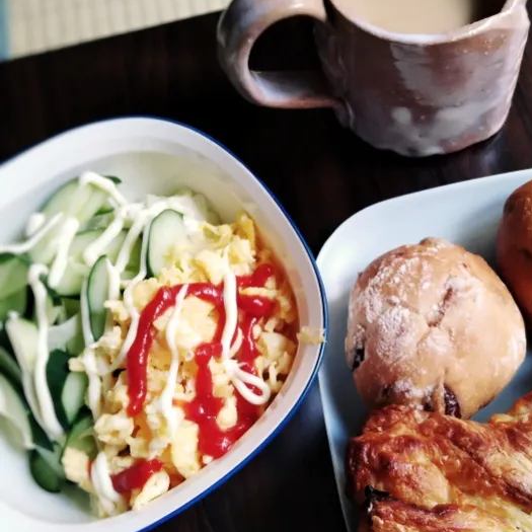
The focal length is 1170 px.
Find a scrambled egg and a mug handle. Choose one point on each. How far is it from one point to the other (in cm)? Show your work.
Scrambled egg: pixel (186, 340), depth ≈ 41.6 cm
Mug handle: pixel (253, 23), depth ≈ 40.4 cm
Offset in the image plane ≈ 11.2 cm
Depth offset = 41.6 − 40.4 = 1.2 cm
Total distance = √(offset in the image plane² + depth offset²) = √(11.2² + 1.2²) = 11.3 cm
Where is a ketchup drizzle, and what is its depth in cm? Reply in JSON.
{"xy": [202, 359], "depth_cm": 41.8}
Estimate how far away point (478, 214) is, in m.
0.461
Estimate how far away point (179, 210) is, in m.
0.448
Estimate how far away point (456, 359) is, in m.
0.408
